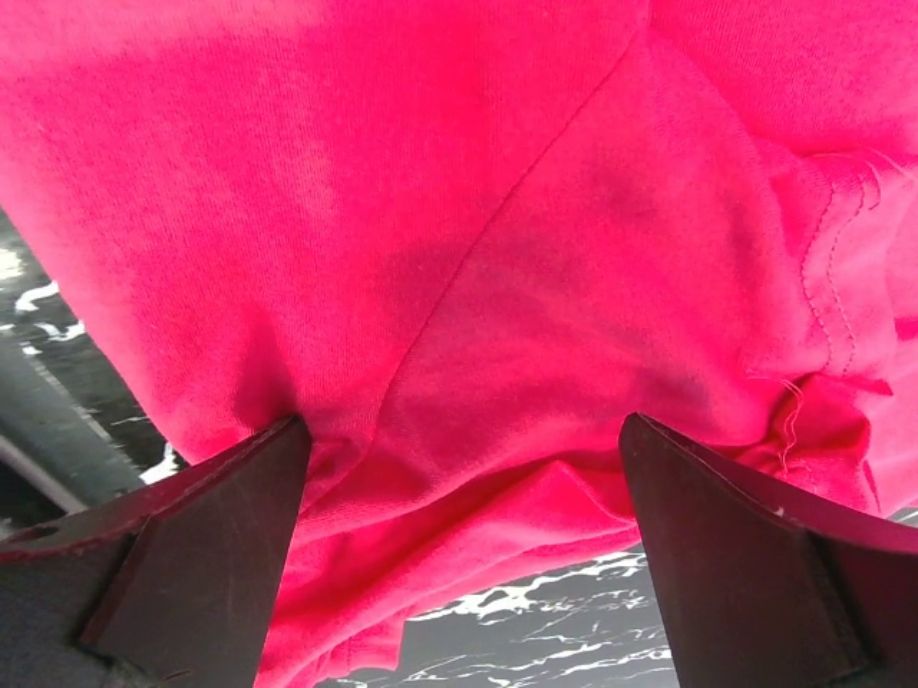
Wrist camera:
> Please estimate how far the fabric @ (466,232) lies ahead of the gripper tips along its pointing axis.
1.4 cm.
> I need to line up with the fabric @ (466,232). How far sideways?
0.2 cm to the right.
